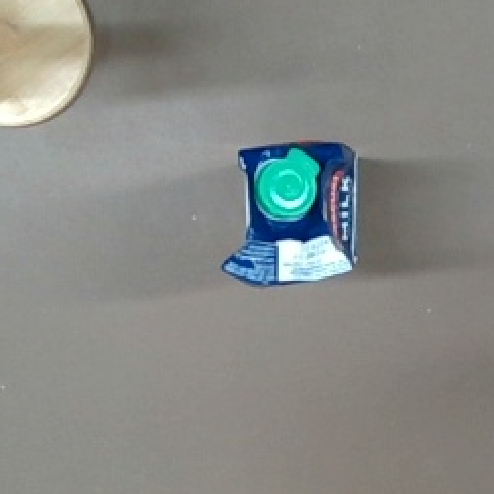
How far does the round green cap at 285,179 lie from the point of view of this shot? 0.404 m.
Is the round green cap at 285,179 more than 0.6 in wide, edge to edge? Yes.
